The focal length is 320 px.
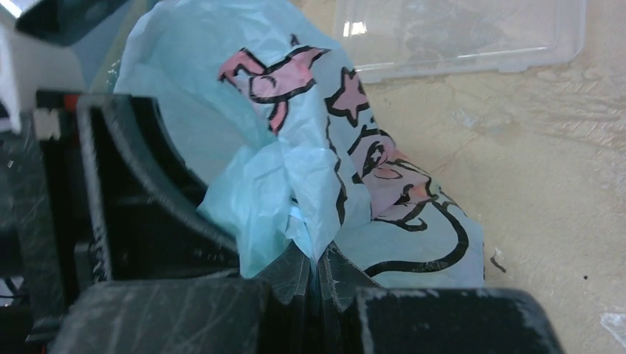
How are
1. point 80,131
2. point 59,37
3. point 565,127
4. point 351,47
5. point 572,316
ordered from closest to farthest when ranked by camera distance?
1. point 80,131
2. point 59,37
3. point 572,316
4. point 565,127
5. point 351,47

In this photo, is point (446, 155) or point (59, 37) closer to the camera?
point (59, 37)

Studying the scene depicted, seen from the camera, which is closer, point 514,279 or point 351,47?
point 514,279

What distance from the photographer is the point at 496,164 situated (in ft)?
0.793

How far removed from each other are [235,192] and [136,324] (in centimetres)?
9.6

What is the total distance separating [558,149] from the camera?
8.91 inches

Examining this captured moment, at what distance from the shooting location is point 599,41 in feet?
0.764

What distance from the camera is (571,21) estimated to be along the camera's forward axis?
245mm

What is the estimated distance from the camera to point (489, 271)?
22.6 centimetres

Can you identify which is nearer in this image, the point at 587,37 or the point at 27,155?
the point at 27,155

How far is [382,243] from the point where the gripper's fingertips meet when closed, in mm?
32

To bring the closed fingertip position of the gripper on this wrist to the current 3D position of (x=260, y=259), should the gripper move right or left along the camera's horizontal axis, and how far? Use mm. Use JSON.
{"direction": "left", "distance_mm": 19}

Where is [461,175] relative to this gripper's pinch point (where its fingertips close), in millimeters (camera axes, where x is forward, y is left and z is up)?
(103, -114, 31)

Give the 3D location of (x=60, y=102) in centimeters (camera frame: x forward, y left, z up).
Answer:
(11.4, 9.3, 2.8)

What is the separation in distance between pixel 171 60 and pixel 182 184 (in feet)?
0.181

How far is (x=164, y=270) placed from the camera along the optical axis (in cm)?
12.8

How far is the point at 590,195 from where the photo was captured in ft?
0.694

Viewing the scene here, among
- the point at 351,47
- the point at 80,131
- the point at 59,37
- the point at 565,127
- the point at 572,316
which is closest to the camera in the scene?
the point at 80,131

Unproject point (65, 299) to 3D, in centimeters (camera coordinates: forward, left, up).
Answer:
(11.0, 8.8, -4.1)

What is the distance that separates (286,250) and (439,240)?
3.40 inches

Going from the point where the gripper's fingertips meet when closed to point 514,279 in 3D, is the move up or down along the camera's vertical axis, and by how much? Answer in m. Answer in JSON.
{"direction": "down", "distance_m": 0.041}

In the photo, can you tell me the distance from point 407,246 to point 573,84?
0.637ft

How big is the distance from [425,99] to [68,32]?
248 mm

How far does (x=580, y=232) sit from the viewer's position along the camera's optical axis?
8.20 inches

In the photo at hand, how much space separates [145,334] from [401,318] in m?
0.025

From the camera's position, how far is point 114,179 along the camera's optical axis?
110 millimetres

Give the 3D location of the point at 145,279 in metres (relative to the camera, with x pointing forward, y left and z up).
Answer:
(0.127, 0.070, -0.039)
